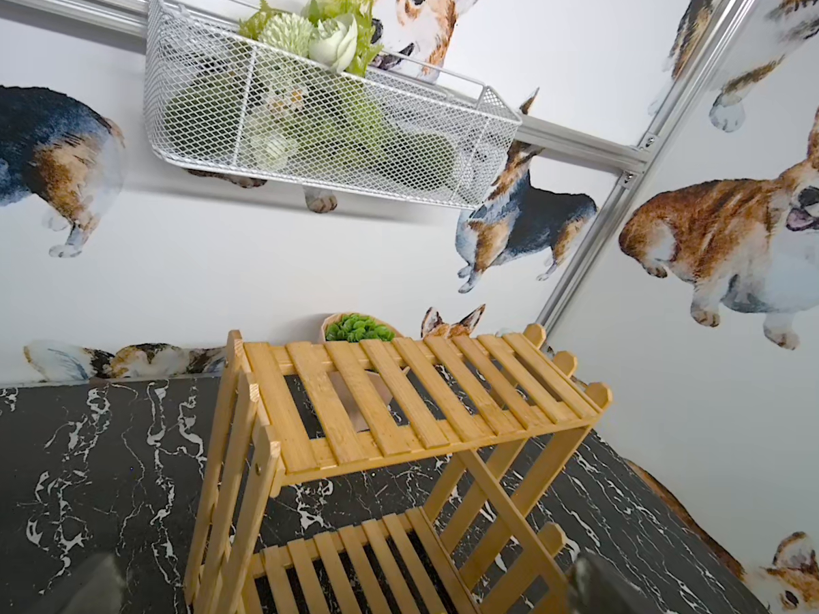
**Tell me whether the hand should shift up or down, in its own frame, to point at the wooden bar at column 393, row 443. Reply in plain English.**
In the gripper frame, pointing straight at the wooden bar at column 393, row 443 requires the gripper to move down.

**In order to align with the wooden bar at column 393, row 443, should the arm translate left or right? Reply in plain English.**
With the gripper as reference, the wooden bar at column 393, row 443 sits to the right.

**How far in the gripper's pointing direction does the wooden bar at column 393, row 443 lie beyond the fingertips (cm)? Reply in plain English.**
Along where the gripper points, the separation between its tips and the wooden bar at column 393, row 443 is 15.1 centimetres.

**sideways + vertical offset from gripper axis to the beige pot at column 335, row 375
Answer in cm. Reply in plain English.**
Aligning the claw with the beige pot at column 335, row 375 in the gripper frame takes 0.8 centimetres left and 9.0 centimetres down.

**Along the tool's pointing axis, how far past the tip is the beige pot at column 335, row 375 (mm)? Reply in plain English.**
Along the gripper's pointing direction, the beige pot at column 335, row 375 lies ahead of the fingertips by 208 millimetres.

